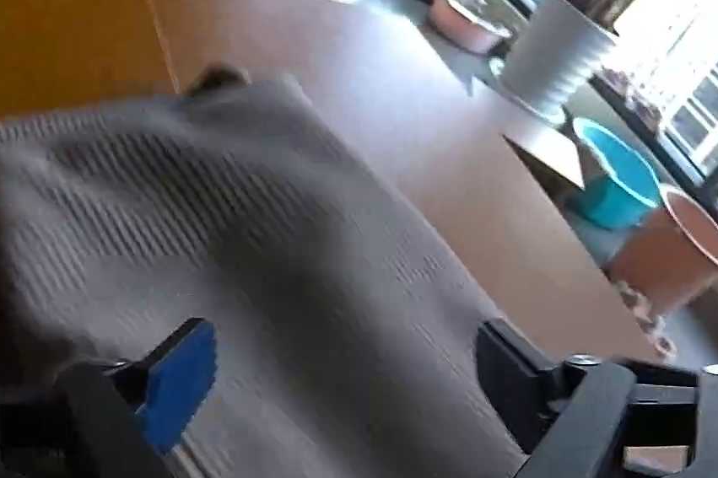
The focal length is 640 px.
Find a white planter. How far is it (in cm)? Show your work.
Pixel: (560, 49)
Edges: (520, 35), (585, 81)
Size in the image = sqrt((585 - 520)^2 + (81 - 35)^2) = 80 px
Real size: about 26.0 cm
Distance from the camera = focal length * real size / size in the image = 640 * 26.0 / 80 = 208.0 cm
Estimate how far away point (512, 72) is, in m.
2.031
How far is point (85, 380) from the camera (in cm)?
9.1
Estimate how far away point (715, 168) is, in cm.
186.0
